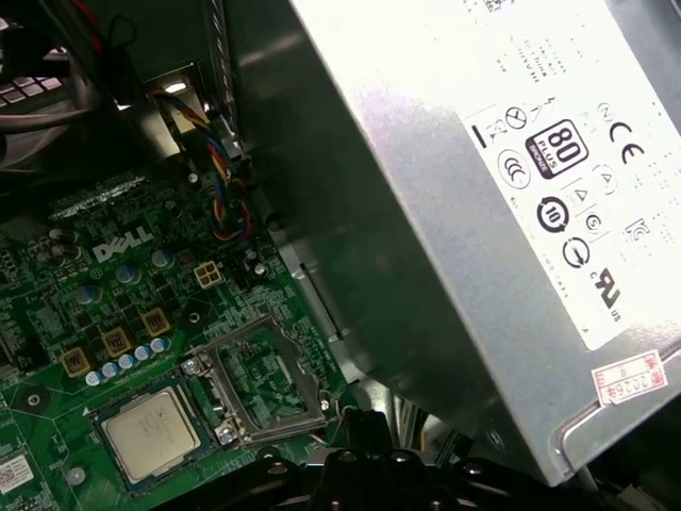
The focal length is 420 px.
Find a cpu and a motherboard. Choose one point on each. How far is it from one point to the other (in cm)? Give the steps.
Cpu: at (152, 432), depth ~ 18.4 cm
Motherboard: at (64, 302), depth ~ 19.0 cm
Difference in the image plane ~ 7.1 cm
Depth difference = 19.0 - 18.4 = 0.6 cm
Straight-line distance = sqrt(difference in the image plane**2 + depth difference**2) = sqrt(7.1**2 + 0.6**2) = 7.1 cm
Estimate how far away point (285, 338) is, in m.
0.206
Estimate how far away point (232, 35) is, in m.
0.124
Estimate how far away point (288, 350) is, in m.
0.206
